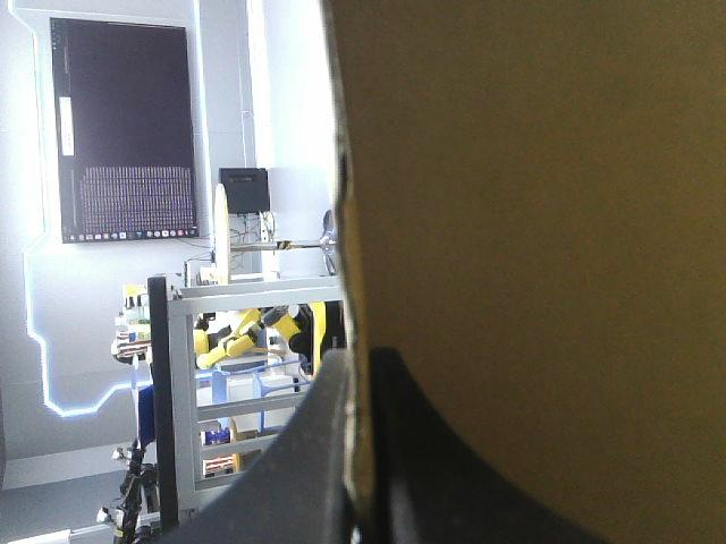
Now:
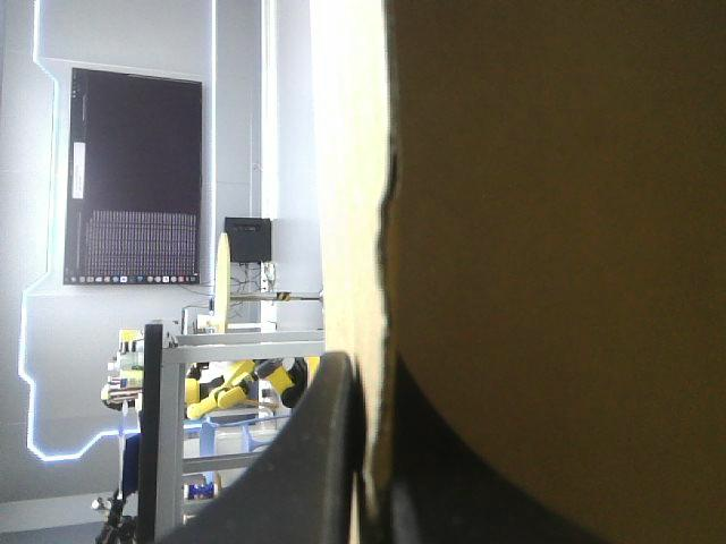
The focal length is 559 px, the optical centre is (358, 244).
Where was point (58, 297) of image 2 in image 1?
[59, 256]
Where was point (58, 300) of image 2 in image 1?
[59, 259]
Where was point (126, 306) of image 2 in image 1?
[128, 262]
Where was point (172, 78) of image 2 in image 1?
[154, 24]
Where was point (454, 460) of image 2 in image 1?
on the gripper
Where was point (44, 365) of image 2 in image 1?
[52, 323]
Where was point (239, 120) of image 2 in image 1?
[227, 66]
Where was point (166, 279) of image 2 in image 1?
[165, 233]
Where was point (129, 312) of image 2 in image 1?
[131, 267]
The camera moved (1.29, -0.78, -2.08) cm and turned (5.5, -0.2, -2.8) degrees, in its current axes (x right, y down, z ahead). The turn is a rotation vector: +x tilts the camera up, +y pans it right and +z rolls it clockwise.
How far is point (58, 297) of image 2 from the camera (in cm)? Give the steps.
Match in image 1: (59, 256)
Lens distortion: small
Without the rotation = (59, 256) rotated by (-5.5, 0.2, 2.8) degrees = (58, 295)
Parallax in y = 295 - 297 = -2 px, too small to triangulate
Depth by eye: about 360.0 cm
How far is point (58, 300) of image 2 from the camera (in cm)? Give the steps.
Match in image 1: (59, 259)
Lens distortion: small
Without the rotation = (59, 259) rotated by (-5.5, 0.2, 2.8) degrees = (58, 298)
Parallax in y = 298 - 300 = -2 px, too small to triangulate
Depth by eye: about 359.9 cm
